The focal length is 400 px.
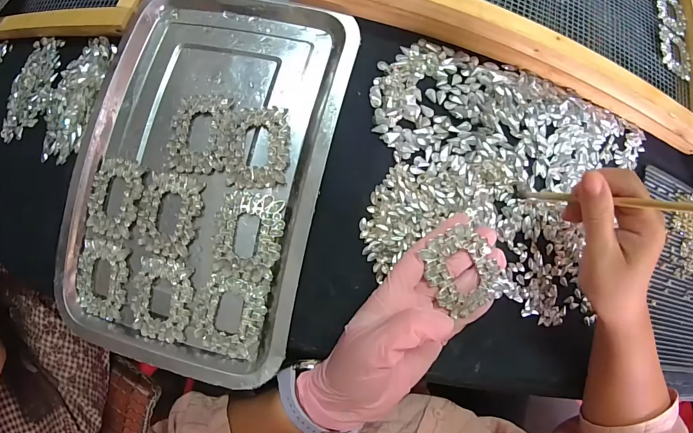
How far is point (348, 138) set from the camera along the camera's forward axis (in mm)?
295

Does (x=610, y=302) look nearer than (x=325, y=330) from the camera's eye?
Yes

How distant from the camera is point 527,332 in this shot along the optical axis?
11.35 inches

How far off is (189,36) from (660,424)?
20.32 inches

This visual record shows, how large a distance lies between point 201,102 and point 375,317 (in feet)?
0.67

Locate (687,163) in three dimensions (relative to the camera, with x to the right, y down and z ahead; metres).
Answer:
(0.366, -0.067, 0.312)

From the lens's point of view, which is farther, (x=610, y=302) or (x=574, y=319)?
(x=574, y=319)

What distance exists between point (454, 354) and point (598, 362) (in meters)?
0.12

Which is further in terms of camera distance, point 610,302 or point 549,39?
point 549,39

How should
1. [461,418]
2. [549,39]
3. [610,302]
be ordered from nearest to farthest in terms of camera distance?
[610,302], [549,39], [461,418]

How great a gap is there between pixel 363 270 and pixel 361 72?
153mm

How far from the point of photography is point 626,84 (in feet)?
0.89

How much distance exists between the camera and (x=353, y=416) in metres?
0.24

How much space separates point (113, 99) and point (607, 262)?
15.10 inches

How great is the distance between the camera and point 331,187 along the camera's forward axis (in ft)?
0.95

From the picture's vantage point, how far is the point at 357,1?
0.929ft

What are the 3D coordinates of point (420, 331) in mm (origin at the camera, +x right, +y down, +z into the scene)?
(41, 64, 212)

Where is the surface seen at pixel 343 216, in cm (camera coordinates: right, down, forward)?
(-0.2, 0.0, 28.7)

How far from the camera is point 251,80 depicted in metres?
0.29

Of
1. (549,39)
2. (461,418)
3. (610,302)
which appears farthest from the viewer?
(461,418)

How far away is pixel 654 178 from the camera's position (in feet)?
1.00

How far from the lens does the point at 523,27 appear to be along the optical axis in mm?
265

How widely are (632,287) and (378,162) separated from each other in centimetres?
20.0
